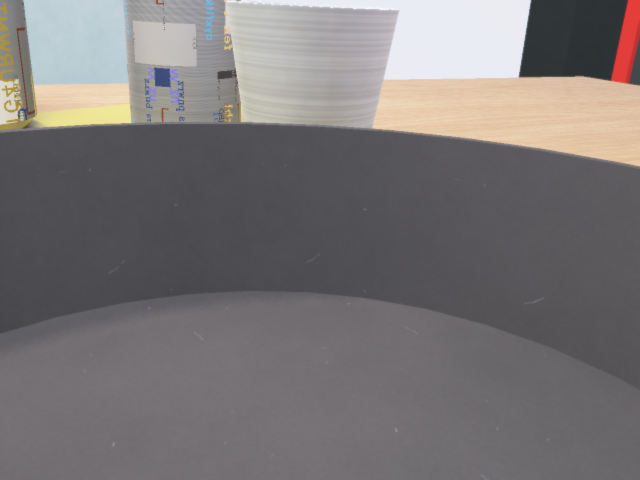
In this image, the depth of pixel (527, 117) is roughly 48.0 cm.
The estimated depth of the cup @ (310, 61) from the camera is 24.5 cm.
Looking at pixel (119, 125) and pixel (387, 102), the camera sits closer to pixel (119, 125).
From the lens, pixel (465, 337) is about 15.1 cm away.
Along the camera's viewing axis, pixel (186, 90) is 34.2 cm out.
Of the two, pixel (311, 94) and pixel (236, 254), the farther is pixel (311, 94).
